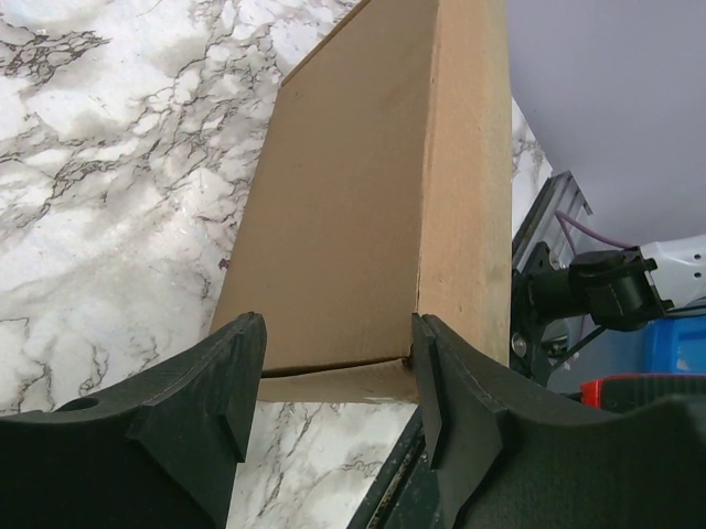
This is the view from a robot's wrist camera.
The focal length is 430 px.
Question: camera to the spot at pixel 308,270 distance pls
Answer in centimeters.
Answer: about 21.7 cm

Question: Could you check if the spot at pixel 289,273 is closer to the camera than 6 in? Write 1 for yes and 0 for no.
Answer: 0

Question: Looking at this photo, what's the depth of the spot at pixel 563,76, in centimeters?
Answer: about 66.7 cm

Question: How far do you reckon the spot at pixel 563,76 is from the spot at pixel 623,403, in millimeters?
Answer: about 684 mm

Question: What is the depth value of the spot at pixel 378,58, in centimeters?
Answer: about 24.4 cm

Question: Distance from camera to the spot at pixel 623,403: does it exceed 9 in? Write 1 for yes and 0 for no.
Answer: 0

